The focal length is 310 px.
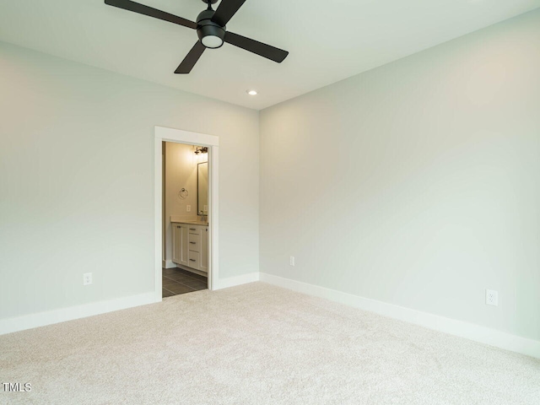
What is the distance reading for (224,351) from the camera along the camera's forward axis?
2.36 metres

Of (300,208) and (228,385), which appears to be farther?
(300,208)

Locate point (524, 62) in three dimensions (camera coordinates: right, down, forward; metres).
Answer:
(1.90, -1.04, 2.33)

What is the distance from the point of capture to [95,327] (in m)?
2.81

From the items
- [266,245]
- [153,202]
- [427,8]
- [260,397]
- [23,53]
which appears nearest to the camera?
[260,397]

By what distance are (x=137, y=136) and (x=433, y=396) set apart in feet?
11.3

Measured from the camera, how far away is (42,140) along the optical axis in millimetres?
2869

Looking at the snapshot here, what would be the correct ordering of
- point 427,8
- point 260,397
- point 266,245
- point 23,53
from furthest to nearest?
point 266,245 > point 23,53 > point 427,8 > point 260,397

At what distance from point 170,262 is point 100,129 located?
298 centimetres

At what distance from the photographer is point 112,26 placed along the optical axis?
2455 mm

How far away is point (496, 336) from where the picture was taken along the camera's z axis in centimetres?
245

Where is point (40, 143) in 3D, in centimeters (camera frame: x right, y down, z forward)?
(-210, -54, 286)

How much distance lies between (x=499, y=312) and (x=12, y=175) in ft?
13.8

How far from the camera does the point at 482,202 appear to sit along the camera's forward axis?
8.29ft

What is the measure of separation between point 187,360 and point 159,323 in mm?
829

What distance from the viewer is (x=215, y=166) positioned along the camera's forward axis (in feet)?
13.5

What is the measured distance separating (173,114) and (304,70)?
63.8 inches

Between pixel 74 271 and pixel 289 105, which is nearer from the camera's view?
pixel 74 271

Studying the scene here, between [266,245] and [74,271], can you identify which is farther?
[266,245]

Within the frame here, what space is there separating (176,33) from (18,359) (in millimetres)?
2720

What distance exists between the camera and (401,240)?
303 centimetres

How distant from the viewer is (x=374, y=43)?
2727mm

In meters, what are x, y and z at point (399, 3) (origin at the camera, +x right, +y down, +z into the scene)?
(0.91, -1.39, 2.19)
